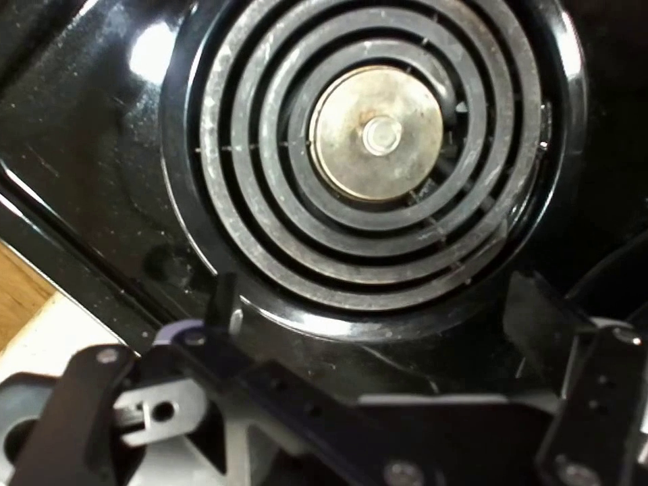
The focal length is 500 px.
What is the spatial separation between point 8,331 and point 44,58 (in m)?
1.141

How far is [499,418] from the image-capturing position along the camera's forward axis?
9.6 centimetres

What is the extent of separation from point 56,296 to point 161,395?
0.641ft

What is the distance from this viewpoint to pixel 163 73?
7.96 inches

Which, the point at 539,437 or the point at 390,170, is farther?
the point at 390,170

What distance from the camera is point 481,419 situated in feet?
0.311

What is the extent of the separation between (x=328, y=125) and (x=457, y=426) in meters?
0.142

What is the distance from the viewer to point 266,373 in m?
0.094

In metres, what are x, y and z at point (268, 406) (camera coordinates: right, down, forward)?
(-0.010, 0.028, 0.086)

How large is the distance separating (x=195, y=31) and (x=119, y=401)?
15.8cm

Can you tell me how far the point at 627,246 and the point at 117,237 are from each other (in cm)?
23.2

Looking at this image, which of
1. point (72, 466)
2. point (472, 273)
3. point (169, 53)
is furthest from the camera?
point (472, 273)

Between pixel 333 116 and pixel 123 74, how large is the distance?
8.9 cm

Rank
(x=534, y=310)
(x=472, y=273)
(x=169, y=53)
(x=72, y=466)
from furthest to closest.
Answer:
(x=472, y=273), (x=169, y=53), (x=534, y=310), (x=72, y=466)

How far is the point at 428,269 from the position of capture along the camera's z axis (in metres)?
0.221

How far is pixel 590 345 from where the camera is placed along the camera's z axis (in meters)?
0.125

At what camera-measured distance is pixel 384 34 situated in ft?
0.671

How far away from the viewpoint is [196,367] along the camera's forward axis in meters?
0.103

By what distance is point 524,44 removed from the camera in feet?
0.689

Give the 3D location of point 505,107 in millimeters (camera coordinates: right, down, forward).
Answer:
(75, -57, 214)

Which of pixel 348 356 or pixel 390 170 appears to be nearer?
pixel 390 170

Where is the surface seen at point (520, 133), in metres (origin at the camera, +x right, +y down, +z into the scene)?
(0.083, -0.047, 0.219)

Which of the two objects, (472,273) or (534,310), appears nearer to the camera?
(534,310)
